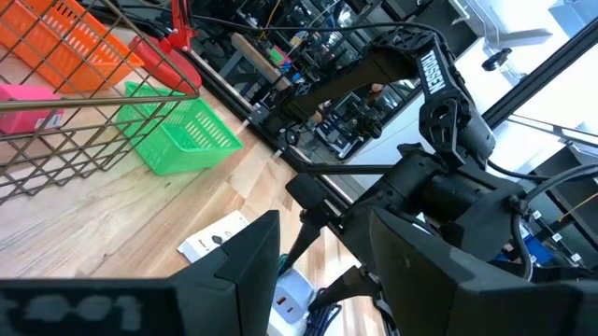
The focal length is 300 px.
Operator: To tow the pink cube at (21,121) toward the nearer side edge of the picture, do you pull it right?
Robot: no
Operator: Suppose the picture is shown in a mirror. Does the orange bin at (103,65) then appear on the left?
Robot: no
